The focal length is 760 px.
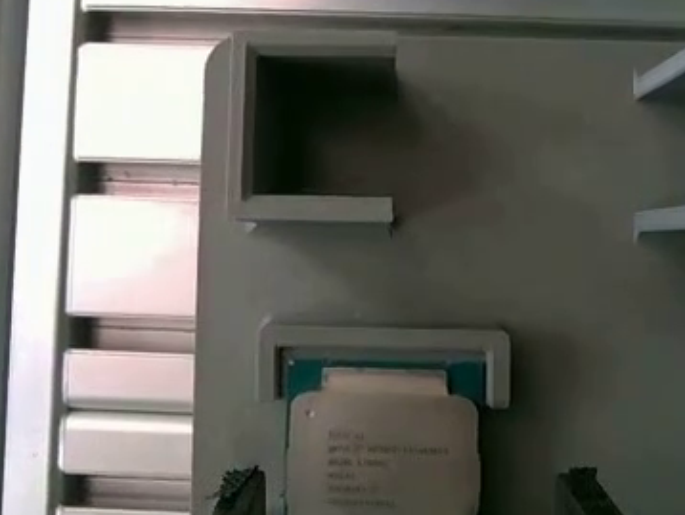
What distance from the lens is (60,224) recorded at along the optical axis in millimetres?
199

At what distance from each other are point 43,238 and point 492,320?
11.7 cm

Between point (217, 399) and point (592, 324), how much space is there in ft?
0.308

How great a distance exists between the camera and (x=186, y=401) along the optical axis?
19.9 centimetres

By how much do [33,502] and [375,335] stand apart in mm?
101

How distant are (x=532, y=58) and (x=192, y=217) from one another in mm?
96

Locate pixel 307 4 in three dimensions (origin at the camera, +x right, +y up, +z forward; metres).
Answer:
(-0.009, 0.066, 0.194)

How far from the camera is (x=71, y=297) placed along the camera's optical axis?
0.200 meters

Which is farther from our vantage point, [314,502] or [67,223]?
[67,223]

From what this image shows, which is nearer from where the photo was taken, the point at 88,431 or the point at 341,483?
the point at 341,483

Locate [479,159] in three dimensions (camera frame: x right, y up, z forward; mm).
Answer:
(34, 24, 187)

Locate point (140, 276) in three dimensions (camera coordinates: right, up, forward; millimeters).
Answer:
(-52, -5, 198)

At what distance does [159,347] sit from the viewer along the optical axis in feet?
0.656

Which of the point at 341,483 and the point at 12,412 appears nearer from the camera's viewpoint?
the point at 341,483

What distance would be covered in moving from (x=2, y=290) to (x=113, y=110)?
5.6 cm

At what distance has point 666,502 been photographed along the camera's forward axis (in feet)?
0.614

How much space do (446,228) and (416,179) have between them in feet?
0.047

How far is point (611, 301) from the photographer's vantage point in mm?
186

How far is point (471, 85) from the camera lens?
0.613ft

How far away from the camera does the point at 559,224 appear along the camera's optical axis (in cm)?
18.6

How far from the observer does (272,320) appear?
190mm
